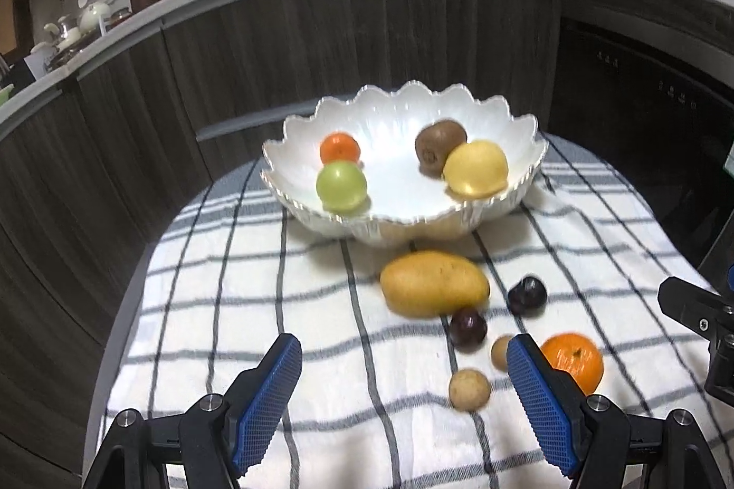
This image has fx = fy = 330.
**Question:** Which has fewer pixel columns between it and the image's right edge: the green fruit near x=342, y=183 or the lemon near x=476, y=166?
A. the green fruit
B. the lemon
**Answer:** B

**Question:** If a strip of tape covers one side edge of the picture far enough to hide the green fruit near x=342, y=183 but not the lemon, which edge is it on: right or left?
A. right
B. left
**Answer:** B

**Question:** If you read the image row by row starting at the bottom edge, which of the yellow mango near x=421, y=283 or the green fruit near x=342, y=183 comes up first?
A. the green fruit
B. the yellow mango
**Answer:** B

